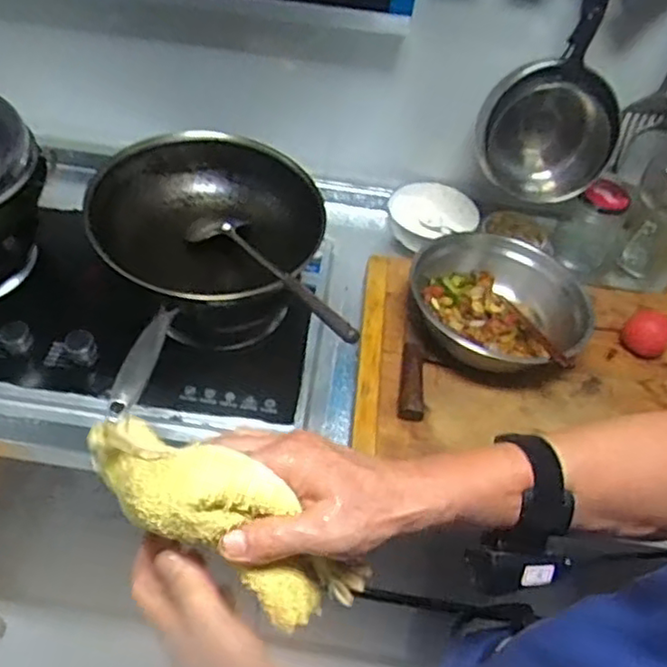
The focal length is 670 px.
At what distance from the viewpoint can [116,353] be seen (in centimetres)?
117.9

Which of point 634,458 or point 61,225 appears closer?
point 634,458

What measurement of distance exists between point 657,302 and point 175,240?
73.1 cm

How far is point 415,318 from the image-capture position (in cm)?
92.3

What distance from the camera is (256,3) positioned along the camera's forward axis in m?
0.901

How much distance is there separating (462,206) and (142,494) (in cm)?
84.1

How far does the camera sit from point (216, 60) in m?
1.069

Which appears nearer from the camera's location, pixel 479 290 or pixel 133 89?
pixel 479 290

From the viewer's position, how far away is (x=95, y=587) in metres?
1.184

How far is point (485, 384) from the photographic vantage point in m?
0.894

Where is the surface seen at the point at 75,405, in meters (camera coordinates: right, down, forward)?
(-0.334, 0.094, 0.846)

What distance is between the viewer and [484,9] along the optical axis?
90.3 cm

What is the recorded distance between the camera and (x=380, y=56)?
3.244 feet

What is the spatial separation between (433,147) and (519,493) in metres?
0.940

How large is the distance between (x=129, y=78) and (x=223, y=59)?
199 mm

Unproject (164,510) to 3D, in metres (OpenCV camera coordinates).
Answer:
(-0.098, 0.102, 0.377)

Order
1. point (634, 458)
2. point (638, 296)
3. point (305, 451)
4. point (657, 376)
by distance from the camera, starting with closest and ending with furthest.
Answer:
1. point (305, 451)
2. point (634, 458)
3. point (657, 376)
4. point (638, 296)

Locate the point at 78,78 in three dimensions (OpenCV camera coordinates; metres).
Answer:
(-0.451, -0.450, 1.170)

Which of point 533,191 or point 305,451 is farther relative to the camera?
point 533,191

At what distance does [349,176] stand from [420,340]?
371mm

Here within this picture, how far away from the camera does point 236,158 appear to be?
1008mm

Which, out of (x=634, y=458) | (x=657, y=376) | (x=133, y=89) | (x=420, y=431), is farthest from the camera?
(x=133, y=89)
